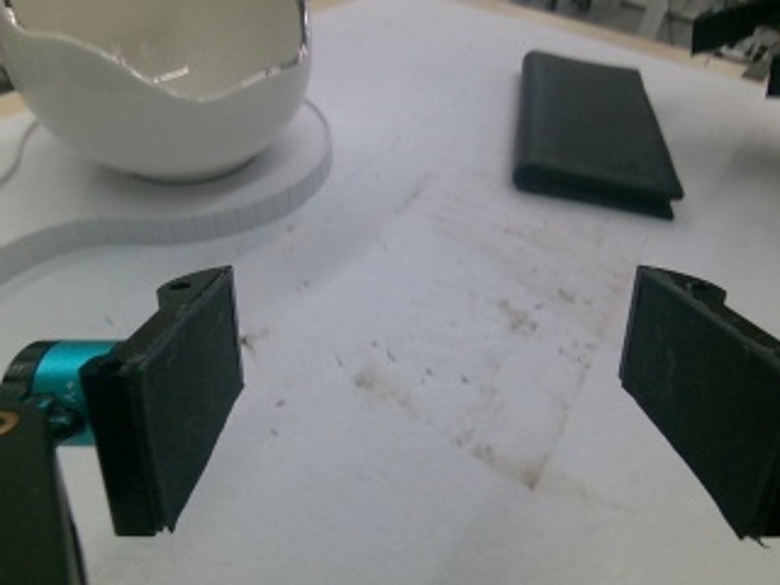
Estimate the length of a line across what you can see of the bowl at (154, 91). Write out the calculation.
True size ≈ 12.0 cm
Edge pixels: (18, 91), (303, 91)
Size in the image = 303 - 18 = 285 px
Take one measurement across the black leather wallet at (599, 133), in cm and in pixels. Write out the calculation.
True size ≈ 9.2 cm
Edge pixels: (519, 119), (665, 146)
Size in the image = sqrt((665 - 519)^2 + (146 - 119)^2) = 148 px
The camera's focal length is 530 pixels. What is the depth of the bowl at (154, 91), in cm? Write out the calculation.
Depth = focal length * true size / size in the image = 530 * 12.0 / 285 = 22.3 cm
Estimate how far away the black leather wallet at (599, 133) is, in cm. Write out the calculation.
Depth = focal length * true size / size in the image = 530 * 9.2 / 148 = 32.9 cm
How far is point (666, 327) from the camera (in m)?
0.096
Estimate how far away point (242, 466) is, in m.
0.174
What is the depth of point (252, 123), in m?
0.238
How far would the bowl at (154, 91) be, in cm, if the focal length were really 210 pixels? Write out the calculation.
Depth = focal length * true size / size in the image = 210 * 12.0 / 285 = 8.8 cm
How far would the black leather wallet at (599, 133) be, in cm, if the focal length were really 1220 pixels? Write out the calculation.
Depth = focal length * true size / size in the image = 1220 * 9.2 / 148 = 75.8 cm
